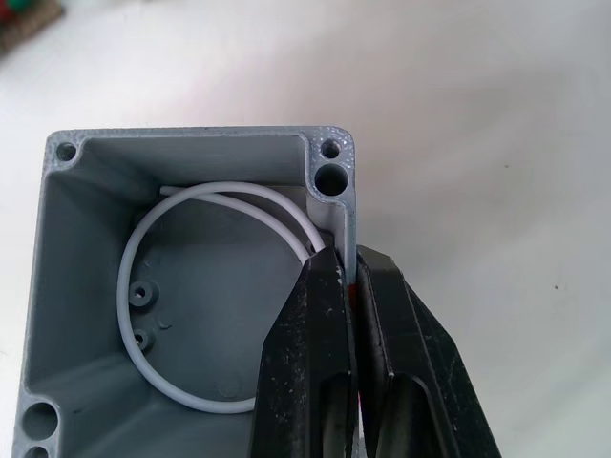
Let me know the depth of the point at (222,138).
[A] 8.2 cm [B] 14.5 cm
A
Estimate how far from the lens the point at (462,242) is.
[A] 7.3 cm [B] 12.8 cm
B
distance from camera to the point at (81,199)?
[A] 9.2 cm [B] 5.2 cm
A
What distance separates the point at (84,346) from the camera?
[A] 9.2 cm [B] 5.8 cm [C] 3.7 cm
A
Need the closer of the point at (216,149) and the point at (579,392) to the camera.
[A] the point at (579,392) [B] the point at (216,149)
B
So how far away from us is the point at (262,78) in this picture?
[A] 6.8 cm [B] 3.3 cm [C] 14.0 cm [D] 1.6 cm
C
